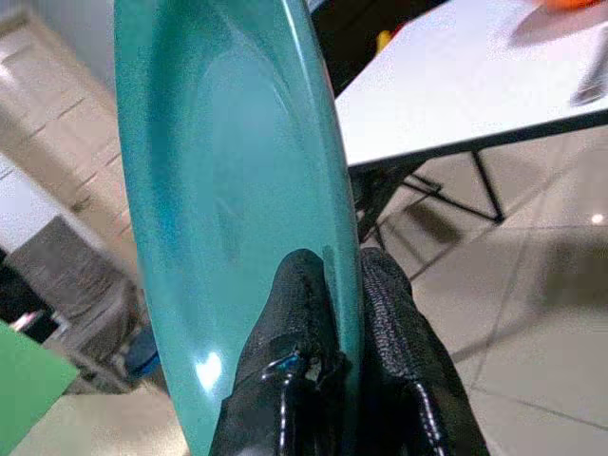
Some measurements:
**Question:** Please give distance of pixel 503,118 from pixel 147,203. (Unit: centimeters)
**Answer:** Around 33.6 centimeters, point to point.

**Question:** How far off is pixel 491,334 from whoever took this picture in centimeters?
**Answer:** That's 95.1 centimeters.

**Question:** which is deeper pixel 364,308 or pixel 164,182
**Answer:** It would be pixel 164,182.

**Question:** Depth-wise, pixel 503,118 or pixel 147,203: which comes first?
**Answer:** I'd say pixel 147,203.

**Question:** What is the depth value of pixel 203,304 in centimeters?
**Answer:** Maybe 19.8 centimeters.

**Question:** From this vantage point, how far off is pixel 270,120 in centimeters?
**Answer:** 11.4 centimeters from the camera.

